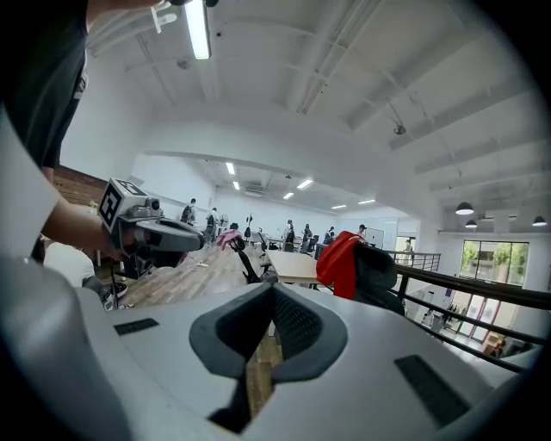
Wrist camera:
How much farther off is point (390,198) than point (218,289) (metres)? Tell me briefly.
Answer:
Looks like 0.89 meters.
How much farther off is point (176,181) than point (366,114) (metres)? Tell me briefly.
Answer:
Looks like 1.35 meters.
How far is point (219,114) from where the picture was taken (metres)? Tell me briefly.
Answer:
1.90 meters, roughly.
